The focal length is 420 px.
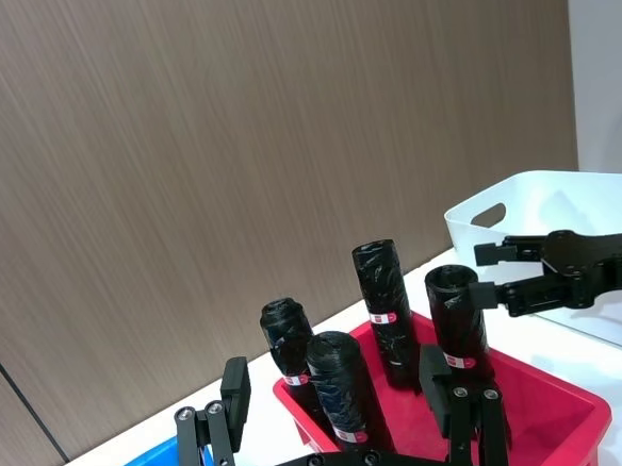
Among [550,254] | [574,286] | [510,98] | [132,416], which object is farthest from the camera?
[510,98]

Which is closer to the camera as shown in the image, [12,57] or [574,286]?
[574,286]

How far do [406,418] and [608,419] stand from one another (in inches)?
7.28

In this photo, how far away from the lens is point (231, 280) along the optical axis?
1.831 ft

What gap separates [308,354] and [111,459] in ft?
1.132

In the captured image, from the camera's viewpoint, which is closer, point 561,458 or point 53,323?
point 561,458

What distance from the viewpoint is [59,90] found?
451mm

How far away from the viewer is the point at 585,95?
786mm

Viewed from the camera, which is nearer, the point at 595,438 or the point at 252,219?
the point at 595,438

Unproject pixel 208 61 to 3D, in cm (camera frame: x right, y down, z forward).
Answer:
(-12.6, -21.0, 51.0)

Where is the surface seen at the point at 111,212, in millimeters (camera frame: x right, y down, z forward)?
(-232, -24, 487)

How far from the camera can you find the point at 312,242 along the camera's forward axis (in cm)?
60.4

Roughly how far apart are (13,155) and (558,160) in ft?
2.926

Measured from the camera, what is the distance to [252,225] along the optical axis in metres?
0.561

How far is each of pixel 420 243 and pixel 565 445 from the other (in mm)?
437

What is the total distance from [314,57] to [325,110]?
0.070m

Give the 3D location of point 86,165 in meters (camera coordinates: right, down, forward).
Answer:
(-0.252, -0.076, 0.472)

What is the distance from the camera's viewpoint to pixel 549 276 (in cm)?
28.2

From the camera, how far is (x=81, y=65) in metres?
0.456

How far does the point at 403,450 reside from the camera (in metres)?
0.391

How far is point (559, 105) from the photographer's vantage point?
31.15 inches

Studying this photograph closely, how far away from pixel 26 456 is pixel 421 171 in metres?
0.639

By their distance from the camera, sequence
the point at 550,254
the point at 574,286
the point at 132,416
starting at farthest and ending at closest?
the point at 132,416
the point at 550,254
the point at 574,286
